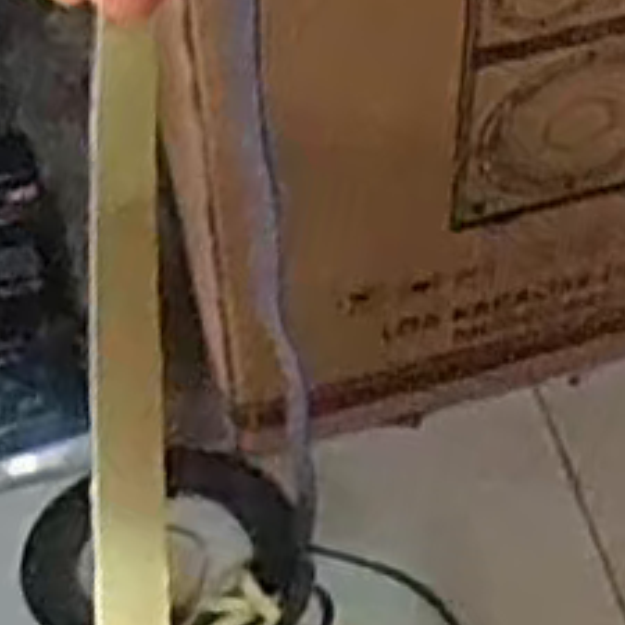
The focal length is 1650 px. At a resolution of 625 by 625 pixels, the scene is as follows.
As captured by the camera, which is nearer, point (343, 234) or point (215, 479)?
point (343, 234)

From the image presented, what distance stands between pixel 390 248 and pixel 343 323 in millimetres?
93

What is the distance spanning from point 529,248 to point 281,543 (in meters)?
0.340

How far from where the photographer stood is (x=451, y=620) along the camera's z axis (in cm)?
142.5

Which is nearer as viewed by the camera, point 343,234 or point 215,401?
point 343,234

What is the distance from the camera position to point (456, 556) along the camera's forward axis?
1439 mm

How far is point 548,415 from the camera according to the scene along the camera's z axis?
1545mm

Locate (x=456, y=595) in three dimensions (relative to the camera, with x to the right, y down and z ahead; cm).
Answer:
(12.6, 24.6, 143.0)

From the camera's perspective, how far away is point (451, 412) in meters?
1.555

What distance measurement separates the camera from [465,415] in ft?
5.092

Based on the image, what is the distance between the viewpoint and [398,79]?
1.190 meters

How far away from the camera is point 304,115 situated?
1.211m

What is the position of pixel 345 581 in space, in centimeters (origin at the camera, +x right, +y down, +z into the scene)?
(2.9, 23.2, 142.5)

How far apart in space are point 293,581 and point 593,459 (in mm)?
306

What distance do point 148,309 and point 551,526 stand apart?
4.006 feet

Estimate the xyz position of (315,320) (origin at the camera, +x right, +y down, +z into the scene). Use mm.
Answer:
(3, 7, 1398)

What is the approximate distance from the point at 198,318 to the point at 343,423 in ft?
0.691

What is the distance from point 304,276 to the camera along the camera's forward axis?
1.364 metres

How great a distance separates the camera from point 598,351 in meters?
1.561

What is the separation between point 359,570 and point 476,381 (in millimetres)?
222
